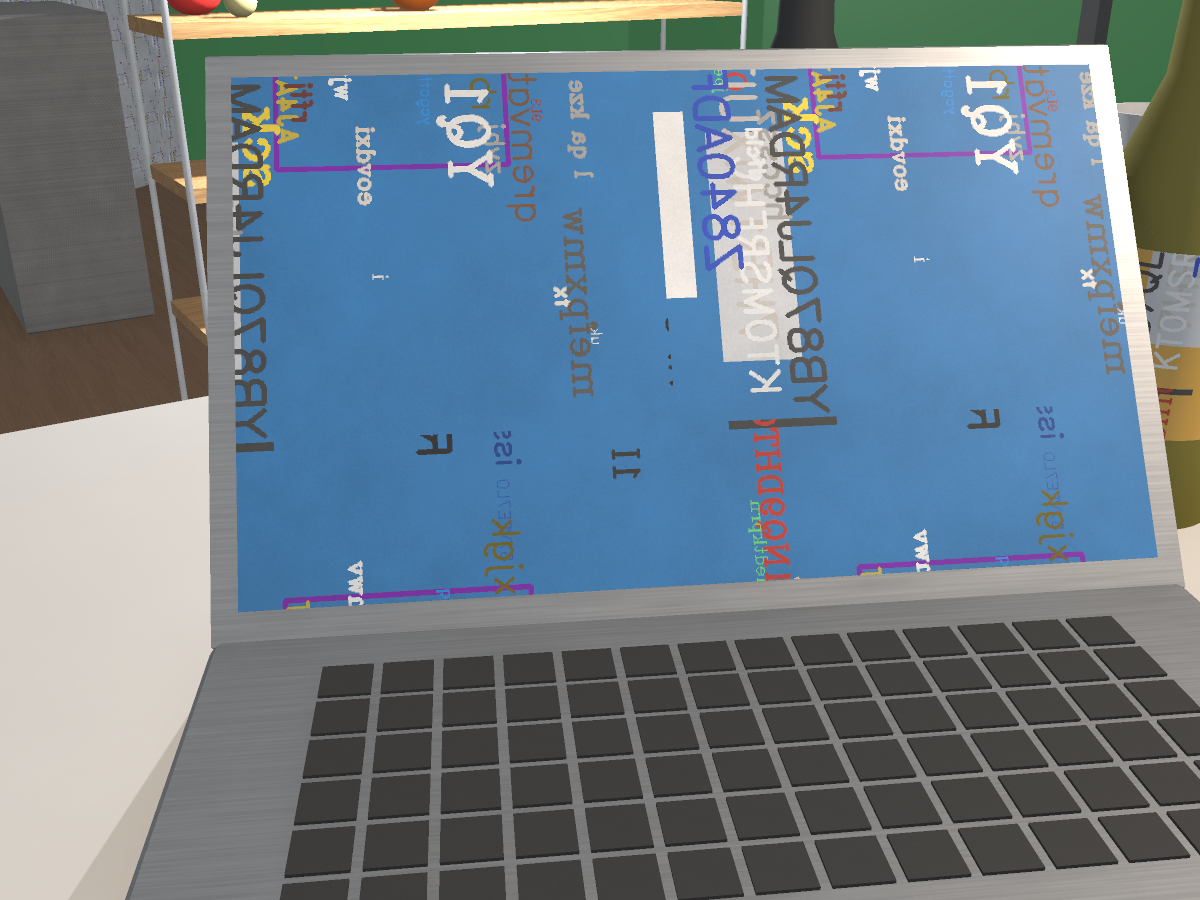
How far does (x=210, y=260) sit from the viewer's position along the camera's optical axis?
0.411 m

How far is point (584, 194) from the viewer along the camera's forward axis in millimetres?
427

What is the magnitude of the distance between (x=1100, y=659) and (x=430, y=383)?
239 mm

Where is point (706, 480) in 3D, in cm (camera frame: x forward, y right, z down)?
(41.4, 3.7, 1.1)

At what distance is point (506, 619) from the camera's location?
40.0 cm

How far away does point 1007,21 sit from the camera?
12.941ft

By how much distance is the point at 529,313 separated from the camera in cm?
41.8

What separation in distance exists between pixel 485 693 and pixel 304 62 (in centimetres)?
23.5

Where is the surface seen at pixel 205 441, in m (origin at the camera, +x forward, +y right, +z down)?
(0.580, -0.193, -0.004)

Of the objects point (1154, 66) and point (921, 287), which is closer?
point (921, 287)

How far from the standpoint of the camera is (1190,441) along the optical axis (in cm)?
47.3

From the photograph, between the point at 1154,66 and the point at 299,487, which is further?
the point at 1154,66

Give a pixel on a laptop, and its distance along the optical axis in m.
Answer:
(682, 486), 0.412 m

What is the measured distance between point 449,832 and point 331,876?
31mm

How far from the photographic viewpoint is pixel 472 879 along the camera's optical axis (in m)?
0.290

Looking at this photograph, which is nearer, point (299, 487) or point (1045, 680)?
point (1045, 680)

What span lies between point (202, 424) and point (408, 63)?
0.821 ft

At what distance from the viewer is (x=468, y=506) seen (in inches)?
15.93
